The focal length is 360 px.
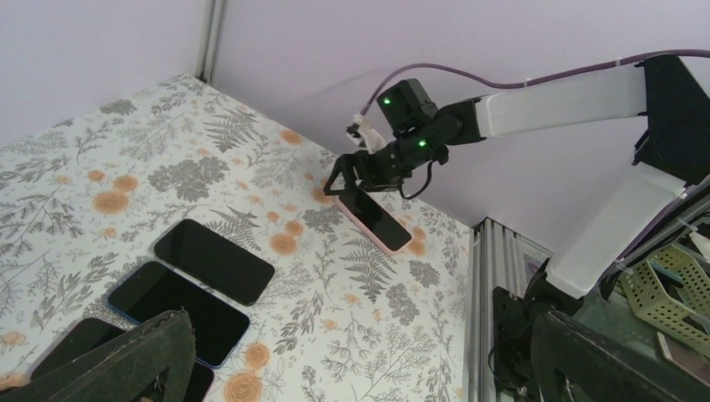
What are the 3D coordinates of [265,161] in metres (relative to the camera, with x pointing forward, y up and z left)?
(0.675, 0.072, 0.169)

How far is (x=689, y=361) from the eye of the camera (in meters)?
0.736

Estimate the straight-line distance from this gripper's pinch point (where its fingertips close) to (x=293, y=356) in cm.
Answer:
38.1

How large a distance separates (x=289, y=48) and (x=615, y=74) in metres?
0.585

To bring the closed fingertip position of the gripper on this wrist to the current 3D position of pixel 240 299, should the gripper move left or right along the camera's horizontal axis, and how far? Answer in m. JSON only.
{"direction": "left", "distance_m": 0.147}

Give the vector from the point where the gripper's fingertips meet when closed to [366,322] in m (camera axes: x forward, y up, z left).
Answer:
(0.416, -0.139, -0.012)

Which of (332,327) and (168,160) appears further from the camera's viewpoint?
(168,160)

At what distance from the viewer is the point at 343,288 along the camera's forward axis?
539 millimetres

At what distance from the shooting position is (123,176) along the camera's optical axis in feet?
1.712

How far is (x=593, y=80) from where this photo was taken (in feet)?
1.277

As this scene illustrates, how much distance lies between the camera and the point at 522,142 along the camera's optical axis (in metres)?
0.727

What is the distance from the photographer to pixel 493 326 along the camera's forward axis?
0.597 metres

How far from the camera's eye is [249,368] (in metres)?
0.405

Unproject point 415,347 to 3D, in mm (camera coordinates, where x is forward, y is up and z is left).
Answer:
(514, -211, -84)

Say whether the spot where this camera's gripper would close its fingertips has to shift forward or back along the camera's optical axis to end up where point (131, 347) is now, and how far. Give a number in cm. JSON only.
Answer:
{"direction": "back", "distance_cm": 2.4}

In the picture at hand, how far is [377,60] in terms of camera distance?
71.6cm

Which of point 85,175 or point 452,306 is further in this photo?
point 452,306

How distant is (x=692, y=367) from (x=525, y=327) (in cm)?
49.0

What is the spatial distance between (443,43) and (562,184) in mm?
383

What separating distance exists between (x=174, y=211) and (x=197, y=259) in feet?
0.306

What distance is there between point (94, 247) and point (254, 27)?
1.734 feet

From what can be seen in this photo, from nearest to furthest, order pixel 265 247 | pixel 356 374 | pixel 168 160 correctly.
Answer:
pixel 356 374
pixel 265 247
pixel 168 160

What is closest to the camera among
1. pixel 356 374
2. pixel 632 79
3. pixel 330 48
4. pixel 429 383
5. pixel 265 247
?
pixel 632 79

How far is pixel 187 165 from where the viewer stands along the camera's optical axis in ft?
1.926

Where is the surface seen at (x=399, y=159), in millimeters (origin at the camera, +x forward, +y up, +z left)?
(564, 63, -67)

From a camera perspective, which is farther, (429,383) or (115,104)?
(115,104)

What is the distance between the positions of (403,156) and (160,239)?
14.26 inches
